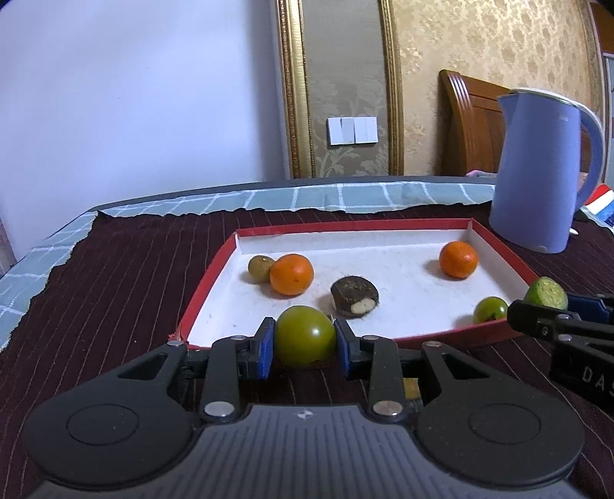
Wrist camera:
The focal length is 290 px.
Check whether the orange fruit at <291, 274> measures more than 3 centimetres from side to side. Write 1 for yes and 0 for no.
1
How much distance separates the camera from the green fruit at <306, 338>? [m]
Maybe 0.131 metres.
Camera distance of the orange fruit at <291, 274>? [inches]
Close to 10.6 inches.
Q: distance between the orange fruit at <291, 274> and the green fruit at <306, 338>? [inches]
Looks like 5.6 inches.
